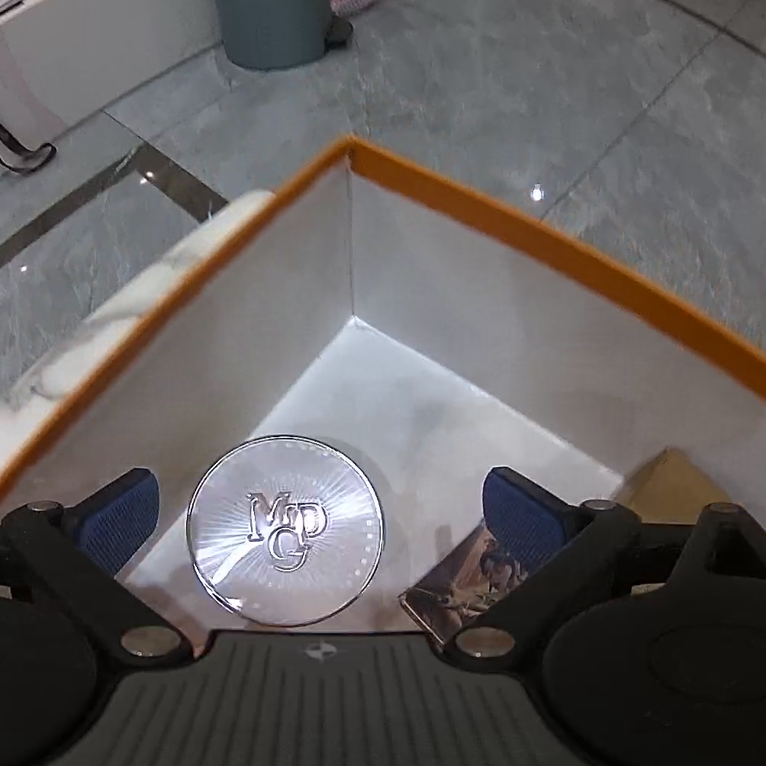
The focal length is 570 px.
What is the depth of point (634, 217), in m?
0.841
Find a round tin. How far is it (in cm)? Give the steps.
Location: (284, 545)
Edge pixels: (185, 530), (384, 530)
Apparent size = 384 − 185 = 199 px
True size ≈ 7.4 cm
Depth = focal length × true size / apparent size = 570 × 7.4 / 199 = 21.2 cm
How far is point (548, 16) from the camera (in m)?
1.230
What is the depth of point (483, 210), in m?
0.171
